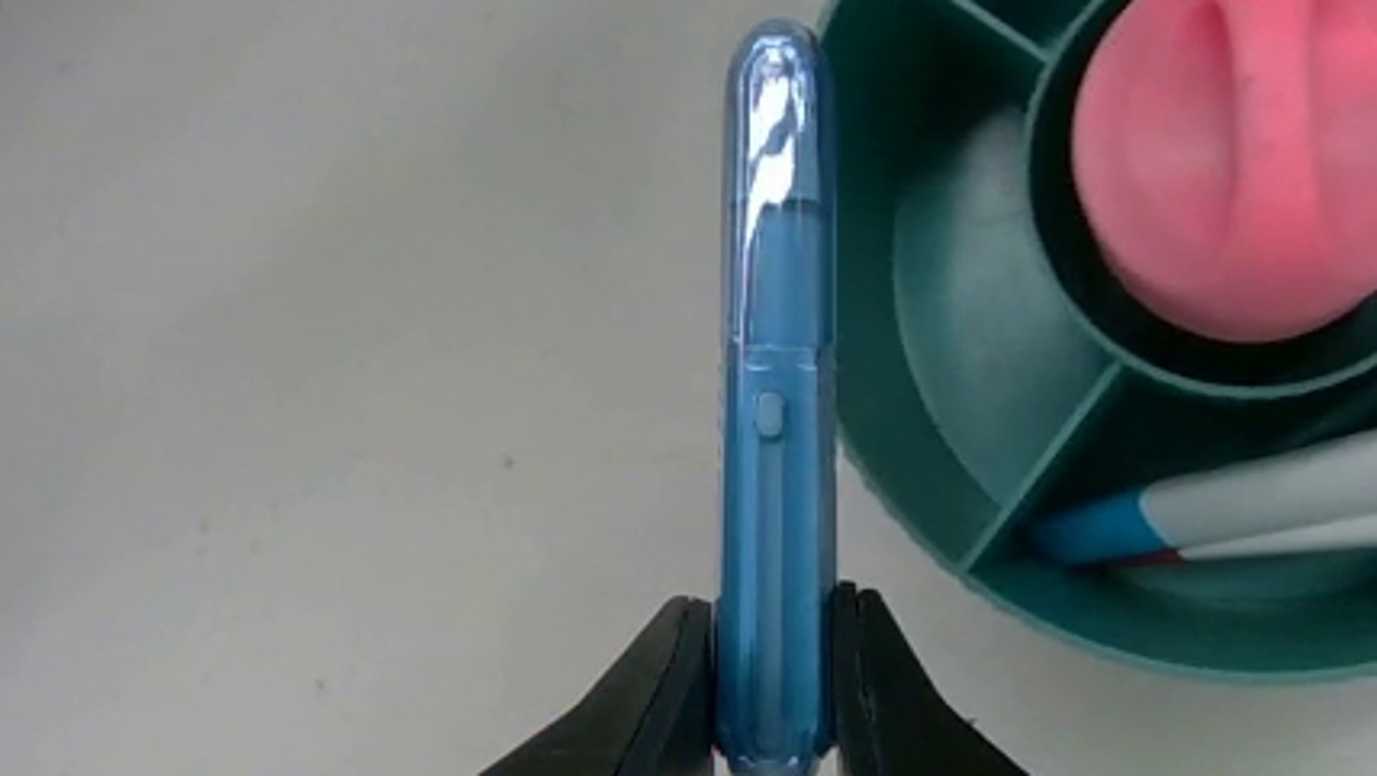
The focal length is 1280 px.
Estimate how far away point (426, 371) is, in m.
0.341
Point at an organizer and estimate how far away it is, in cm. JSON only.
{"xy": [1301, 645], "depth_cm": 20.9}
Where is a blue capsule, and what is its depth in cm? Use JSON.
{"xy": [776, 368], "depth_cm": 13.6}
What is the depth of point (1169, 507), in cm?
22.4
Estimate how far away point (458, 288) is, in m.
0.337
